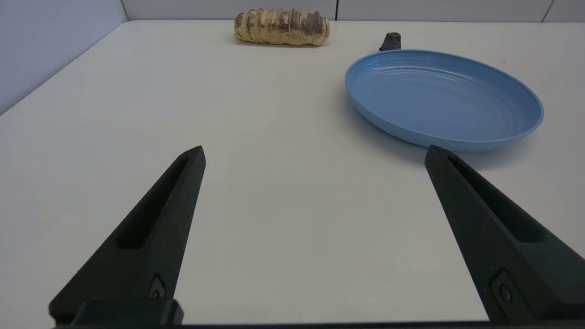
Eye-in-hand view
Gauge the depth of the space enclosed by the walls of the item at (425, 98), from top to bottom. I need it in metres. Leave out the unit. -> 0.024
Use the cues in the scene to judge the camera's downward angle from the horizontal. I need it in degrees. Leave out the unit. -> 42
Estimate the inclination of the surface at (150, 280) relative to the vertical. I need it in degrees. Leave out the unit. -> 4
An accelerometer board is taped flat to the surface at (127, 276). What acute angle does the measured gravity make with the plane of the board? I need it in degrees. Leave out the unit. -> 82
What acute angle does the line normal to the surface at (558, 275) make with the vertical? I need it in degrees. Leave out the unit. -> 9
